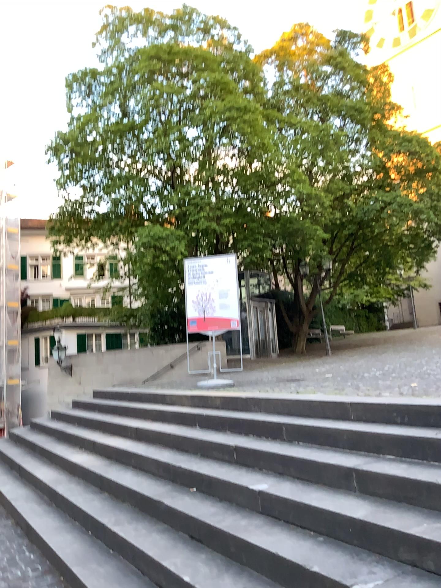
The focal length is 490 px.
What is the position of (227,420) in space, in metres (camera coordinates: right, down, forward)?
(0.08, 1.27, 4.68)

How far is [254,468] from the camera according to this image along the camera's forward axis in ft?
11.9

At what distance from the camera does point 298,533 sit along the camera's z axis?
265cm

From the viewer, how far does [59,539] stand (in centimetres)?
373

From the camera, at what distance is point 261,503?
3.06m

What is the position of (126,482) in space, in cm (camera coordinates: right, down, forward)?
(-79, 165, 415)

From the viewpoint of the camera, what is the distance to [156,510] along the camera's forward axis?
11.8 feet

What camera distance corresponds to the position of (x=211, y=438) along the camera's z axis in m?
4.36

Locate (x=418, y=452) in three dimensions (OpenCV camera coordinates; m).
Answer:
(1.17, 0.97, 2.87)

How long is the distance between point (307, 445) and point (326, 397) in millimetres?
745

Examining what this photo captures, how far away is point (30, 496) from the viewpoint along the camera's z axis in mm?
4805

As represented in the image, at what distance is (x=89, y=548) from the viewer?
138 inches

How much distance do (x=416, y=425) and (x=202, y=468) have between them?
1.62 meters

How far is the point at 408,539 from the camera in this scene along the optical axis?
86.6 inches
